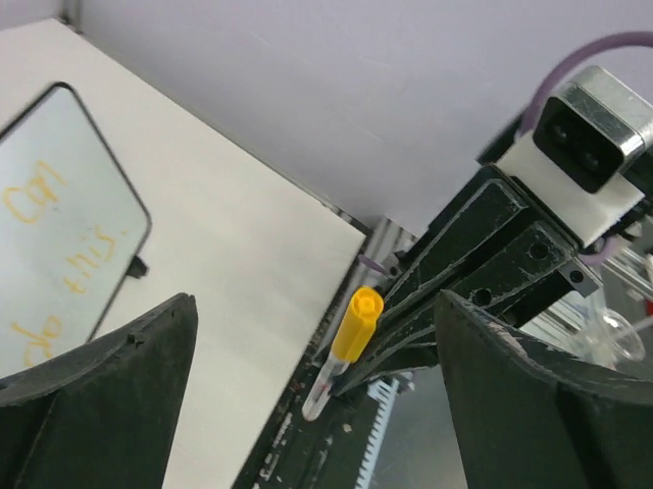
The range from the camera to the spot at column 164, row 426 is 11 cm.
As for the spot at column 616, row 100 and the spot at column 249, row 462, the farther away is the spot at column 249, row 462.
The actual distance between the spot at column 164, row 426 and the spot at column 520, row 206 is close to 17 cm.
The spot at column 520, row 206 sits 20 cm from the camera.
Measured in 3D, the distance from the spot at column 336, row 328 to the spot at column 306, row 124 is 39 cm.
